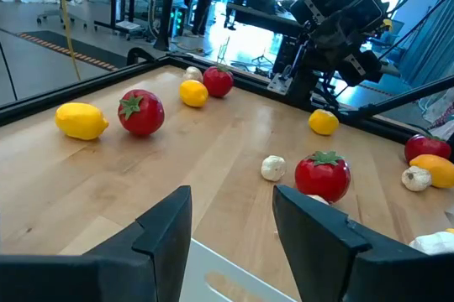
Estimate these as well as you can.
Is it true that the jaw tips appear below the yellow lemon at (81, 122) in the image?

Yes.

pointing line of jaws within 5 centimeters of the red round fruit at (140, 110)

No

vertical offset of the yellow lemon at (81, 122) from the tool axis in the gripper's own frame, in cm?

It's 2.7 centimeters down in the gripper's frame.

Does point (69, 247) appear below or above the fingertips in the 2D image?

In the 2D image, point (69, 247) is below the fingertips.

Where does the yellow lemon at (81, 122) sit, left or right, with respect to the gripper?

Hmm, left.

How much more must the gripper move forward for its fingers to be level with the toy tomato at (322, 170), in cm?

22.2 centimeters or so.

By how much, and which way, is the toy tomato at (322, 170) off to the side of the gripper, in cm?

Estimate: 13.8 centimeters to the right.

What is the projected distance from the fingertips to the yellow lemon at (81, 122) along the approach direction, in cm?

25.3 centimeters ahead.

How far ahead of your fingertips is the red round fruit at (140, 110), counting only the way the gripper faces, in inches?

11.2 inches in the pointing direction.

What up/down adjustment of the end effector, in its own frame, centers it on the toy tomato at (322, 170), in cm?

Move 8.3 centimeters down.

